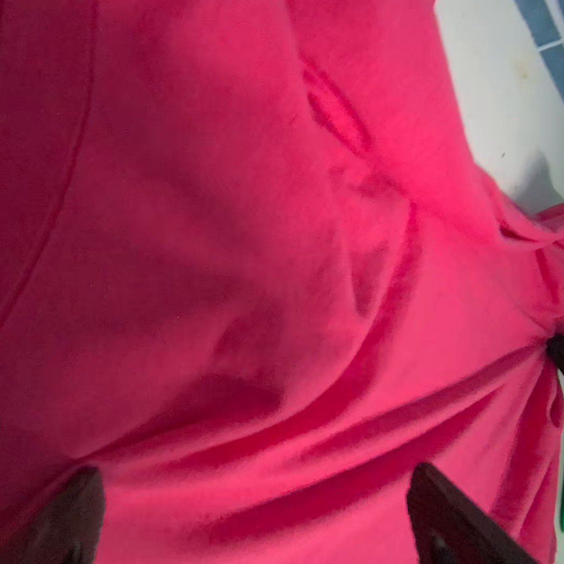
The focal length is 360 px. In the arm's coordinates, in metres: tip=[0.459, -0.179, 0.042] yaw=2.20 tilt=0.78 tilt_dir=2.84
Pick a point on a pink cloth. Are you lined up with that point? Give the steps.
Pink cloth: at (197, 271)
Spot straight below the gripper: (210, 450)
Gap right in the image: about -0.004 m
Gap up in the image: about 0.051 m
Image right, in the arm's axes = (cos(yaw), sin(yaw)) = (cos(2.20), sin(2.20)) = (-0.589, 0.808)
Image up, in the arm's axes = (-sin(yaw), cos(yaw)) = (-0.808, -0.589)
Move = gap right * image right + gap up * image up = -0.004 * (-0.589, 0.808) + 0.051 * (-0.808, -0.589) = (-0.039, -0.033) m
New position = tip + move = (0.459, -0.179) + (-0.039, -0.033) = (0.420, -0.212) m
Length of the move = sqrt((-0.039)^2 + (-0.033)^2) = 0.051 m
Lined up (within 0.02 m)? 0.051 >= 0.02, so no
